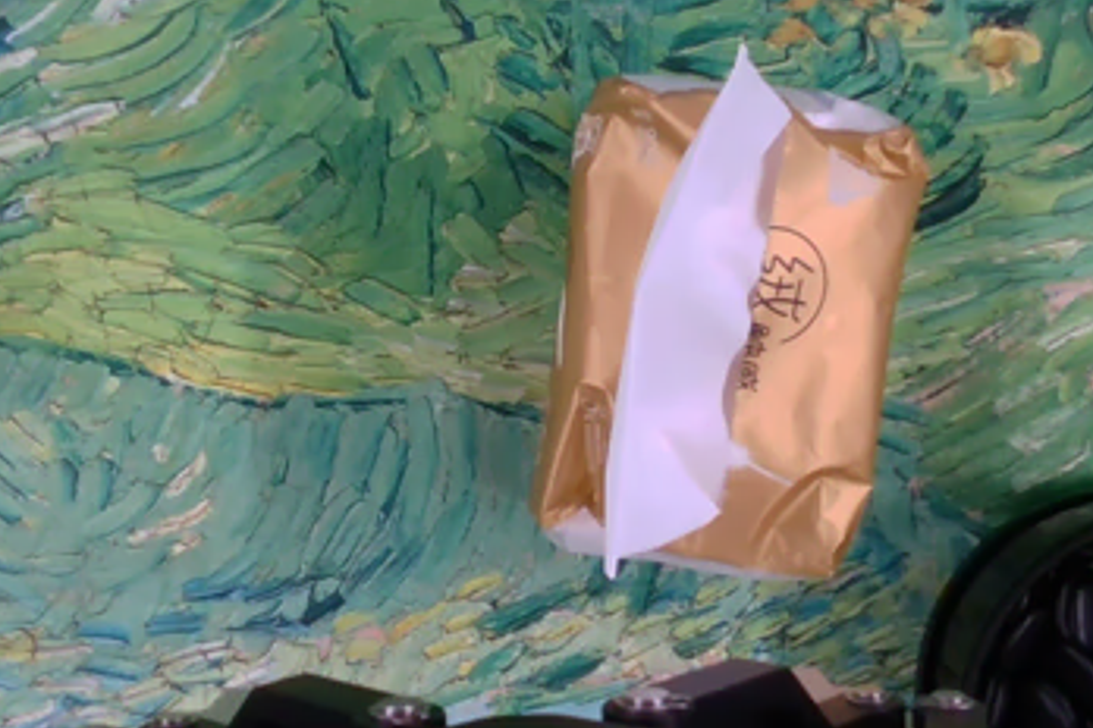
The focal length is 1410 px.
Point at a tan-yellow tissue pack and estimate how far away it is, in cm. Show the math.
Position in the image: (749, 186)
Endpoints: (702, 564), (760, 78)
Size in the image = √((760 − 702)² + (564 − 78)²) = 489 px
Physical size ≈ 13.3 cm
Distance from the camera = focal length × physical size ÷ size in the image = 1410 × 13.3 ÷ 489 = 38.3 cm
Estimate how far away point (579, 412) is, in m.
0.394
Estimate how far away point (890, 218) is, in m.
0.390
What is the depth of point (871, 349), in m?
0.390
